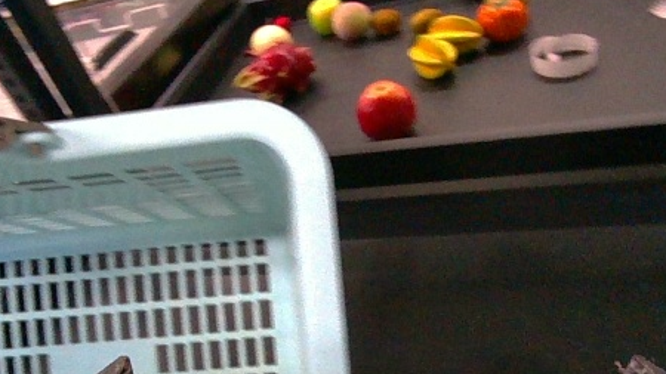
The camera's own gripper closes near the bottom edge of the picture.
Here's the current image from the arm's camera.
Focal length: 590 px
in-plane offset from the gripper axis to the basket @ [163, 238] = 5 inches to the left and 6 inches down
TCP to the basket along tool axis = 12 inches
